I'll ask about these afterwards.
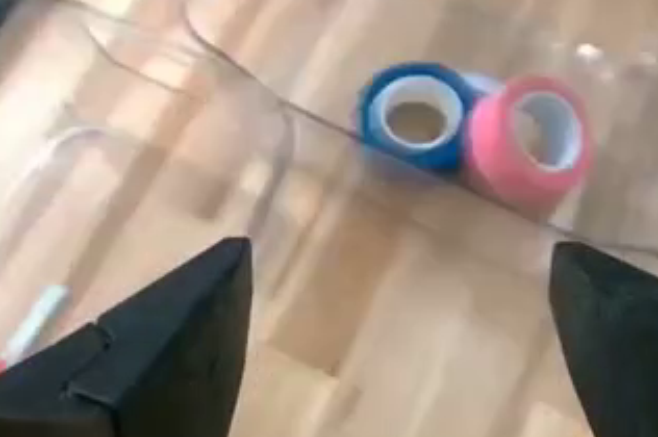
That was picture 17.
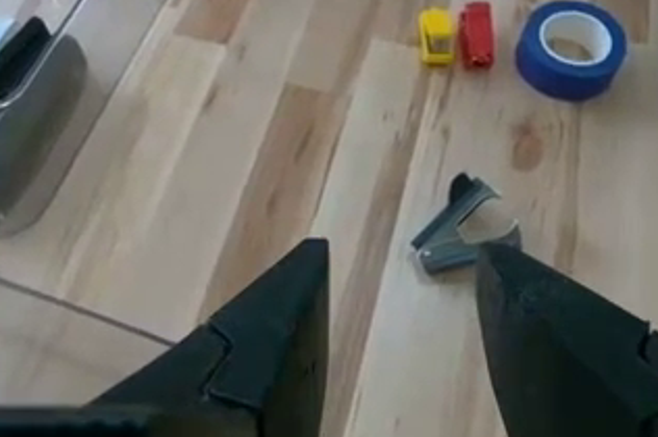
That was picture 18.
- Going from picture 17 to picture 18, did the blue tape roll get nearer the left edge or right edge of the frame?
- Right edge
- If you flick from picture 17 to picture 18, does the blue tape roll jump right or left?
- Right
